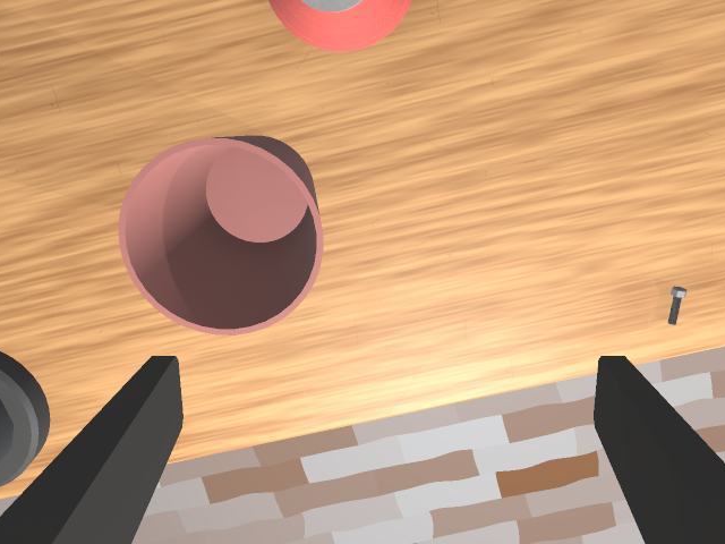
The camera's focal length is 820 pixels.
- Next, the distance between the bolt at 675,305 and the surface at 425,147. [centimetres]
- 17.3 centimetres
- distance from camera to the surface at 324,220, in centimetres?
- 47.0 centimetres
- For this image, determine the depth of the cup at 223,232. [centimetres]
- 46.6 centimetres
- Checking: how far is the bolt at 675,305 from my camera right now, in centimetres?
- 47.1 centimetres
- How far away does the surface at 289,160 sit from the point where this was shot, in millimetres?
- 384 millimetres
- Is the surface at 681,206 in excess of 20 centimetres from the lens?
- yes
